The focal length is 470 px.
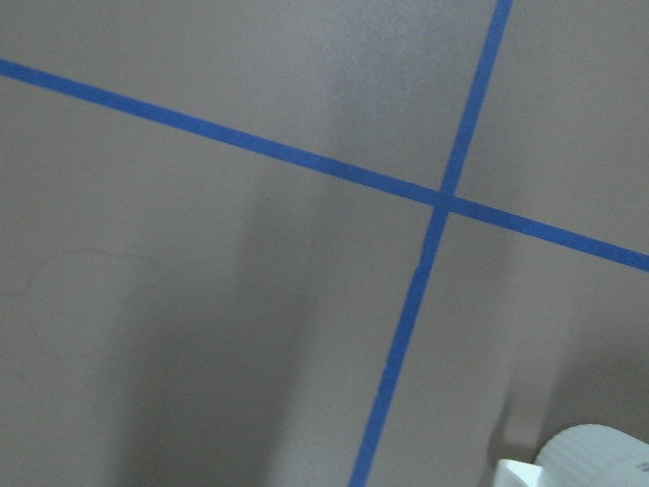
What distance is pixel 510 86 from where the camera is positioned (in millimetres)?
300

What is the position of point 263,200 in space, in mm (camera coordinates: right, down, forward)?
(-39, -26, 293)

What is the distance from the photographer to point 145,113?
29.3 cm

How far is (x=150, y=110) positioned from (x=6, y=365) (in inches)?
7.06

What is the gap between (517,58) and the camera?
0.987ft

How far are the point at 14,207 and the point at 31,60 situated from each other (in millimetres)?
93

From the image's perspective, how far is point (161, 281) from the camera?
289mm

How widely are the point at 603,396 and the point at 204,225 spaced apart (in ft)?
0.89

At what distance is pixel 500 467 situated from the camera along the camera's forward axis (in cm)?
28.2

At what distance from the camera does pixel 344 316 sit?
290 millimetres

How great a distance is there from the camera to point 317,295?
0.952ft

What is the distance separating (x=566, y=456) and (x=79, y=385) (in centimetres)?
29.0

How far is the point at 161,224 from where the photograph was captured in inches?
11.44

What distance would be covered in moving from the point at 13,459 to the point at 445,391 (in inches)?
10.45

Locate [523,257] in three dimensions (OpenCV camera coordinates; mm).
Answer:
(124, 10, 294)

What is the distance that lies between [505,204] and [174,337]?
22.2 centimetres

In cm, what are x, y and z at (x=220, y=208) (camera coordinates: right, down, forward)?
(-6.5, -2.1, 29.2)

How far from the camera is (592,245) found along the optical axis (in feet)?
0.97
